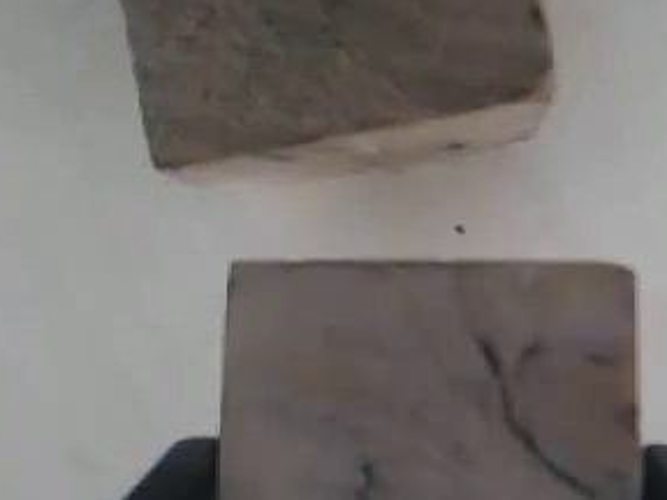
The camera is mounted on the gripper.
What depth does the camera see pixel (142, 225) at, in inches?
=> About 7.3 in.
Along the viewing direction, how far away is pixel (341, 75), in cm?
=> About 13.0 cm.
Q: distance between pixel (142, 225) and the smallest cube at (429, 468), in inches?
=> About 4.0 in.
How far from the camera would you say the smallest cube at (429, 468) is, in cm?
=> About 9.6 cm.
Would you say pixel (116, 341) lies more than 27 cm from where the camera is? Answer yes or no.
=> No.
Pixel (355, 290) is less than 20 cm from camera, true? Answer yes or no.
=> Yes.
